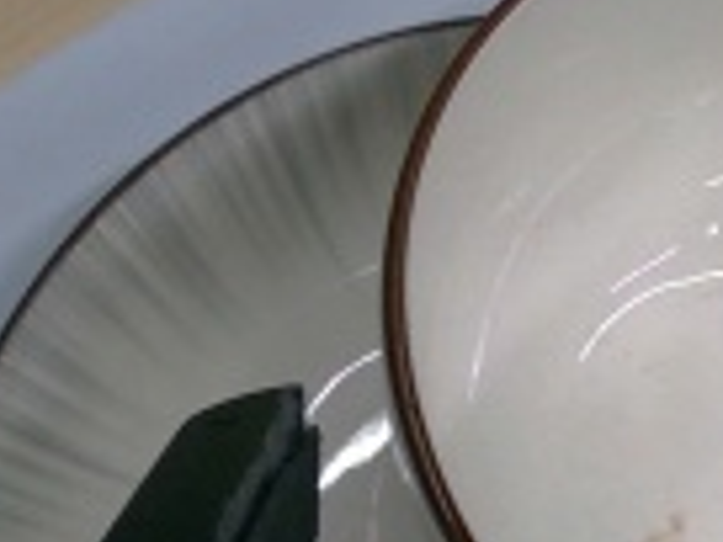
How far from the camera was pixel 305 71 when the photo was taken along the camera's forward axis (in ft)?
0.58

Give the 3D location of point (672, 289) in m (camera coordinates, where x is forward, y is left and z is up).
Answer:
(0.183, -0.050, -0.003)

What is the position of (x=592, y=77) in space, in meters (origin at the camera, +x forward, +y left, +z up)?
(0.146, -0.029, 0.024)

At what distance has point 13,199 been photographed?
203 millimetres

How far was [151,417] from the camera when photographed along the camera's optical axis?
0.571 ft

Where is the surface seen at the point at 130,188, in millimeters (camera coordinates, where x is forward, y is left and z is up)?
(169, 32, 11)

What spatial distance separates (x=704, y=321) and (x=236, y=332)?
7.6 centimetres

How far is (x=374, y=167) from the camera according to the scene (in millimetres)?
188

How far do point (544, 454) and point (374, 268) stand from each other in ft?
0.13

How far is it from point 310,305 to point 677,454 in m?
0.06

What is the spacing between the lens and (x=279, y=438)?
9.3 centimetres

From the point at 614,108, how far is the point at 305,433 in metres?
0.08

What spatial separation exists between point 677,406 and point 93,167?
107 millimetres

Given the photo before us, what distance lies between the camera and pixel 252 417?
9.6 centimetres

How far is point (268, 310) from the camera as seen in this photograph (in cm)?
18.3

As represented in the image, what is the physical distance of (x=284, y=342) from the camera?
0.18 meters

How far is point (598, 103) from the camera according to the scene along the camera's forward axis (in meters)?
0.15

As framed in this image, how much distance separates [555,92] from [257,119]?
51mm
